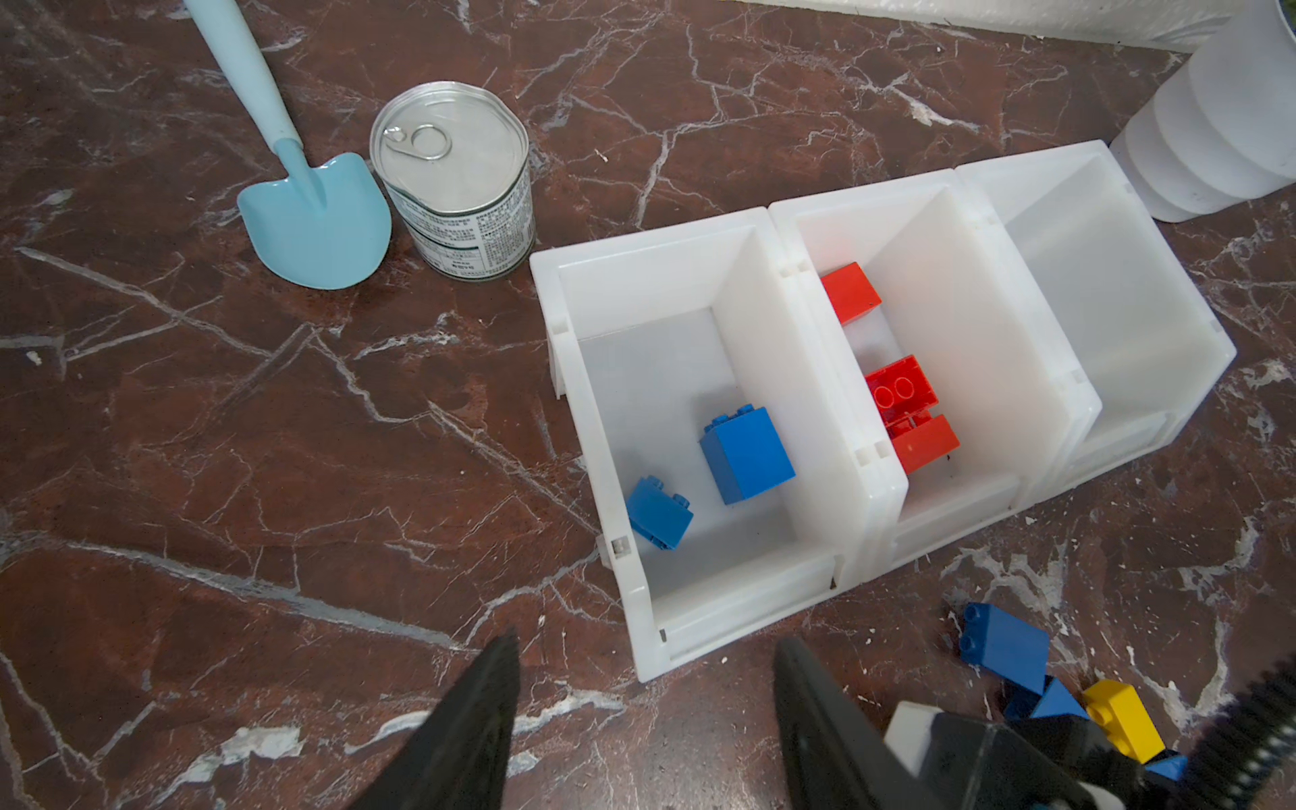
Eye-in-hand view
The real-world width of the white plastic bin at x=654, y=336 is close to 0.116 metres.
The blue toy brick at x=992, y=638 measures 0.031 metres across.
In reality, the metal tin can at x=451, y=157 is 0.074 metres wide.
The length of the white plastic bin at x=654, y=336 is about 0.182 metres.
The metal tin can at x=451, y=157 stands 0.061 metres high.
